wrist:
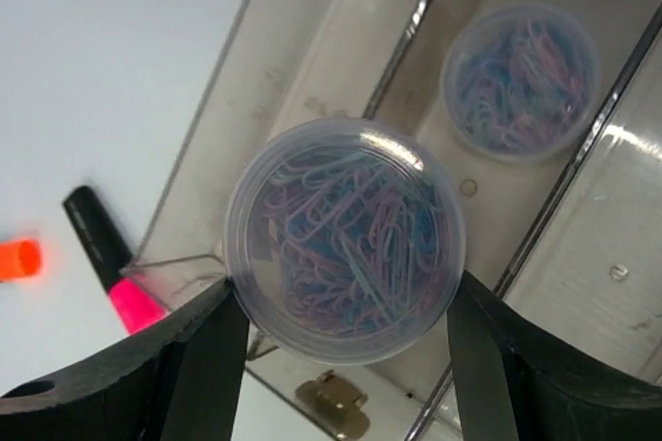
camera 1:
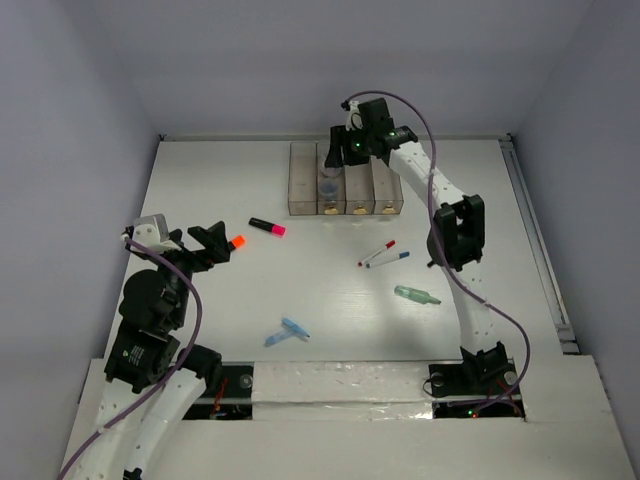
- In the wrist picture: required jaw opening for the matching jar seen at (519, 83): 7.1 cm
